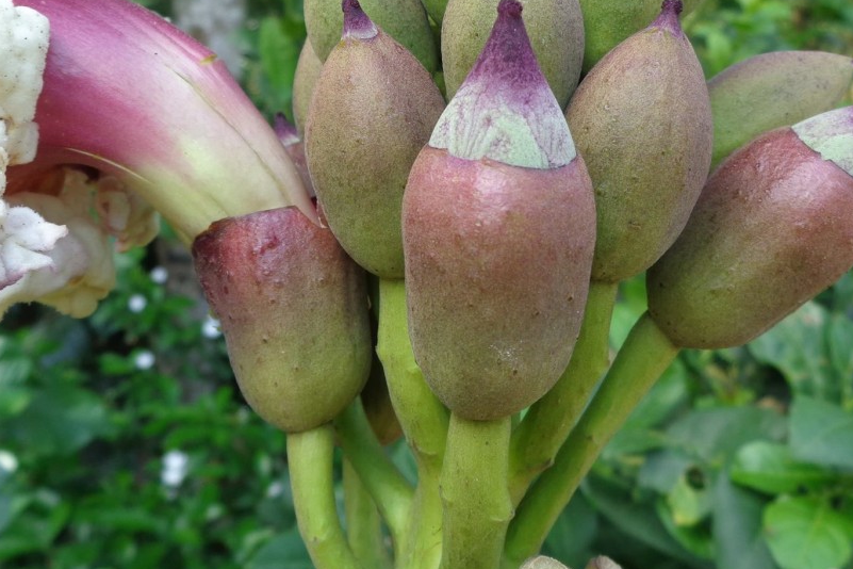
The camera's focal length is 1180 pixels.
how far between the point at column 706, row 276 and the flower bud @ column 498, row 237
3.7 centimetres or so.

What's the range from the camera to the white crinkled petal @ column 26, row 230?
The camera is 15.3 centimetres from the white crinkled petal @ column 26, row 230.

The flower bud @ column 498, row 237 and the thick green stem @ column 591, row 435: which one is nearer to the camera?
The flower bud, I think.

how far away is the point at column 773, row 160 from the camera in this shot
Roughly 15.0 centimetres from the viewpoint.

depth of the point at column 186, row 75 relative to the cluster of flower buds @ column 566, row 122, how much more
Estimated 3.3 centimetres.

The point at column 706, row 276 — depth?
Depth: 15.3 centimetres.

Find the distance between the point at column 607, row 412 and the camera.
That's 16.3 centimetres.

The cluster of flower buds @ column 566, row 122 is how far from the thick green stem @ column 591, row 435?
I'd say 5.0 centimetres.

